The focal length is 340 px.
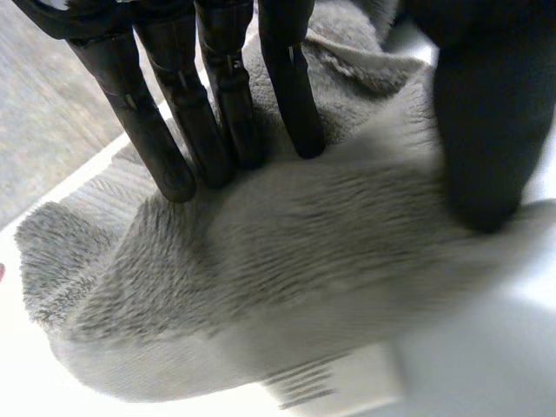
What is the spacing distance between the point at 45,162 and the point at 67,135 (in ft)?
0.200

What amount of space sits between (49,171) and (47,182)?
21 mm

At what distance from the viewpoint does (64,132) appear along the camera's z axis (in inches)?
24.07

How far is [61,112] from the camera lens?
23.79 inches

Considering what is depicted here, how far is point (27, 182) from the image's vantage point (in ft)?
1.934

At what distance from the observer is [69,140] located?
0.618m

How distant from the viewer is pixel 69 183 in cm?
58.4

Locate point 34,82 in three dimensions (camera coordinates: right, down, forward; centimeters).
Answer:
(-41.6, -21.9, 57.5)

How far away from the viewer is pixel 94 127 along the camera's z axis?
2.097 feet

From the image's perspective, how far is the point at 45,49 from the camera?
57.7 centimetres

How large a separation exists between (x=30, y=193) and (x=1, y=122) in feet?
0.400

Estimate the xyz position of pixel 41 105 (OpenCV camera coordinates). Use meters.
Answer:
(-0.412, -0.184, 0.585)

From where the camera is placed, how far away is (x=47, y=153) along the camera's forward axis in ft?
1.971

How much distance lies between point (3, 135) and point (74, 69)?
163 mm

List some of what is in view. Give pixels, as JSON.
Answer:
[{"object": "towel", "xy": [287, 261]}]
